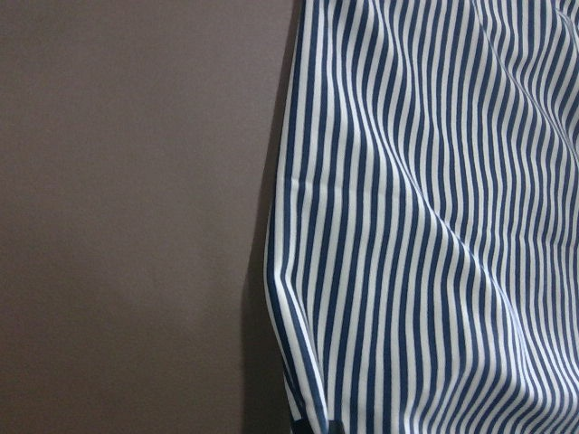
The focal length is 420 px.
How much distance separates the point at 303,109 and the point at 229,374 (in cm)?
10.9

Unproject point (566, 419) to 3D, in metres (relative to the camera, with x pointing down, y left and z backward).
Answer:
(0.104, -0.143, -0.216)

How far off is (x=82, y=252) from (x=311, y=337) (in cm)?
8.9

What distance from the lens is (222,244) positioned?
161 mm

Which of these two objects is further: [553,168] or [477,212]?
[553,168]

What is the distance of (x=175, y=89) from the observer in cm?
16.1

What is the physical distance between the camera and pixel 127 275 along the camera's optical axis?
147mm

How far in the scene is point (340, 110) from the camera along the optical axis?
0.593 feet

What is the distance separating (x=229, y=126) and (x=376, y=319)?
0.101 metres

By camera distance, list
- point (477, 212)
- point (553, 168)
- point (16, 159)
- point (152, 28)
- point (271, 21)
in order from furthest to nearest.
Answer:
point (553, 168) > point (477, 212) > point (271, 21) > point (152, 28) > point (16, 159)

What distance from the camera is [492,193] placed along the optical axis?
22.2cm

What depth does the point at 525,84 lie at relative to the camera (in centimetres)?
23.9

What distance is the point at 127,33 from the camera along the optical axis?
0.157 metres

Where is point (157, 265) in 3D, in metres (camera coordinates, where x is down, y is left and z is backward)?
(0.016, 0.047, -0.151)

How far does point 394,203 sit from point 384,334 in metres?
0.057

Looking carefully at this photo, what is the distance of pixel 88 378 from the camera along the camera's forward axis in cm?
13.8

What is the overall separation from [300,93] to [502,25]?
14.0 cm

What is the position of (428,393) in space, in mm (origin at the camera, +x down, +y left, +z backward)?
(75, -60, -182)

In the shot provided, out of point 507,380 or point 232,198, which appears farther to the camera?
point 507,380

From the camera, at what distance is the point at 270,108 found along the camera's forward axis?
6.91 inches

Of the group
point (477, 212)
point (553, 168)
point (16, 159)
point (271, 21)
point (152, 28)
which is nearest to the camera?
point (16, 159)

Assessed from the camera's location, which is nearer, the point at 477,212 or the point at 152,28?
the point at 152,28

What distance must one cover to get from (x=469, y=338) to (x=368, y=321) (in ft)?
0.171
